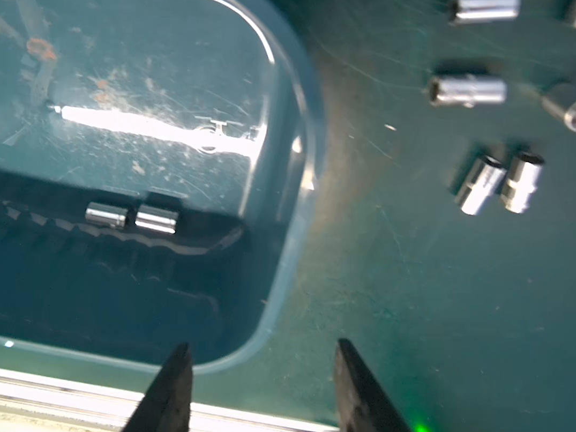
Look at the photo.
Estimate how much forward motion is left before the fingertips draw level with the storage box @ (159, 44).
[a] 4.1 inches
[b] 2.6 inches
a
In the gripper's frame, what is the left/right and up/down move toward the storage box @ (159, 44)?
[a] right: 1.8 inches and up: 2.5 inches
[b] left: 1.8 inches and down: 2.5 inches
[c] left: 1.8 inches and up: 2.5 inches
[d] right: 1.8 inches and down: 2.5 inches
c
